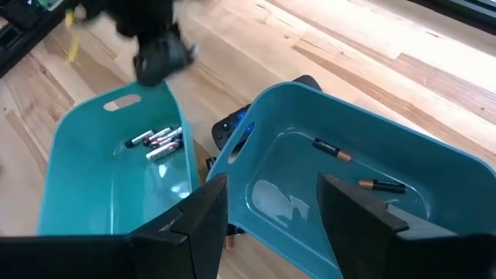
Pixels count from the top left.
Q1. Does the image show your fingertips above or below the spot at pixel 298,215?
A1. Above

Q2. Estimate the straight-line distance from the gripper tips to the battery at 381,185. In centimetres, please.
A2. ~19.3 centimetres

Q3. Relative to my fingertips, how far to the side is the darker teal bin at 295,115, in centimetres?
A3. Right 3.6 centimetres

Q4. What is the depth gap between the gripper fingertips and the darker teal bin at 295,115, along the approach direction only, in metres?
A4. ~0.171 metres

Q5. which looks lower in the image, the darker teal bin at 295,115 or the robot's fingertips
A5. The robot's fingertips

